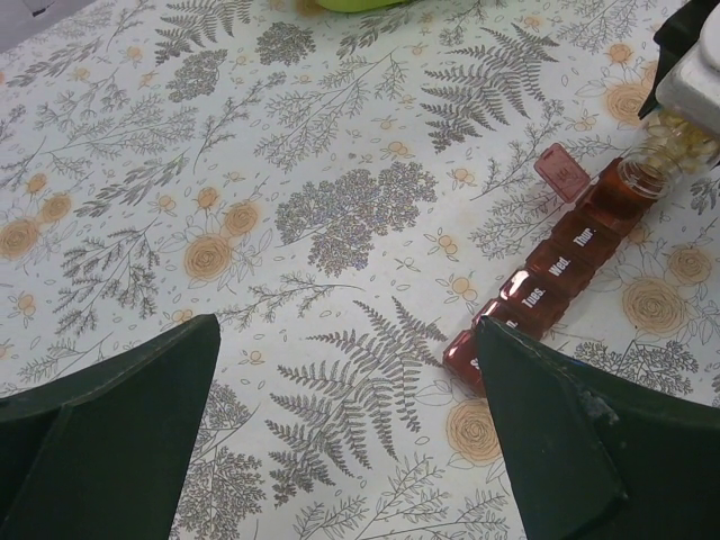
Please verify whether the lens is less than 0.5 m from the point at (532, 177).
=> Yes.
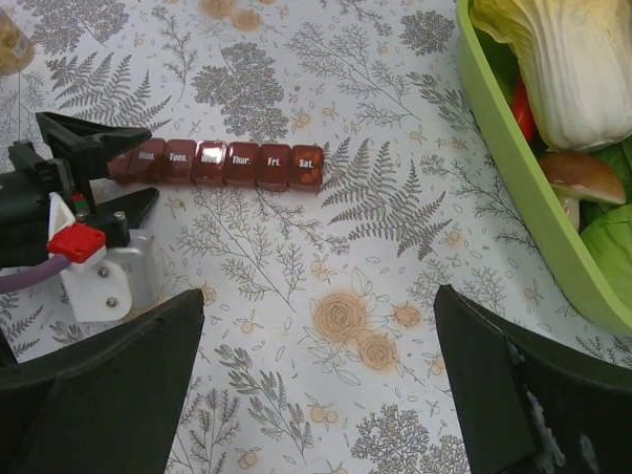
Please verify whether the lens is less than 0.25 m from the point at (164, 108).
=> No.
